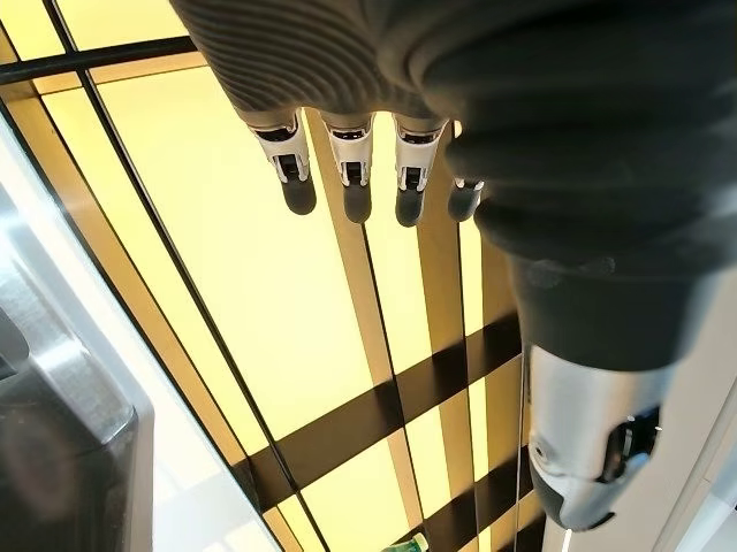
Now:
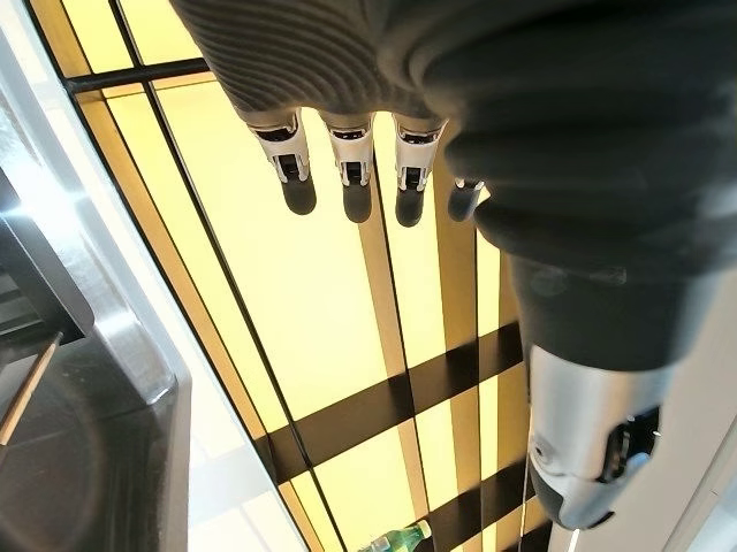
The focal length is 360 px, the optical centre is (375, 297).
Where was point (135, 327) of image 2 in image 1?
[81, 355]
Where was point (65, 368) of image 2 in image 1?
[1, 410]
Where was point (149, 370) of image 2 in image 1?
[101, 405]
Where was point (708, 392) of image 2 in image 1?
[696, 380]
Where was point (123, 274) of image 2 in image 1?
[63, 294]
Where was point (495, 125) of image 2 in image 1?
on the gripper
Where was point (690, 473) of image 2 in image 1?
[682, 461]
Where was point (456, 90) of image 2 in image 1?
on the gripper
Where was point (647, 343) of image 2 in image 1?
on the gripper
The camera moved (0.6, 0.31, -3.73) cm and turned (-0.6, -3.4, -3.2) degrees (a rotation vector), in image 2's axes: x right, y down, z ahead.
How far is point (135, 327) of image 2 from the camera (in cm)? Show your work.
Same point in image 1: (81, 355)
Lens distortion: small
Corrected for the turn = (81, 355) rotated by (0.6, 3.4, 3.2) degrees = (113, 333)
Parallax in x = 113 − 135 = -22 px
Pixels from centre = 113 − 375 = -262 px
Depth = (focal length × move right − pixels from centre × move ahead) ÷ parallax = (360 × 0.6 − (-262) × (-3.73)) ÷ (-22) = (216 − 977.26) ÷ (-22) = -761.26 ÷ (-22) = 34.6 cm
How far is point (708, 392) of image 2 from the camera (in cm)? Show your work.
Same point in image 1: (696, 380)
Lens distortion: small
Corrected for the turn = (696, 380) rotated by (0.6, 3.4, 3.2) degrees = (730, 400)
Parallax in x = 730 − 708 = 22 px
Pixels from centre = 730 − 375 = 355 px
Depth = (focal length × move right − pixels from centre × move ahead) ÷ parallax = (360 × 0.6 − 355 × (-3.73)) ÷ 22 = (216 − (-1324.15)) ÷ 22 = 1540.15 ÷ 22 = 70.0 cm
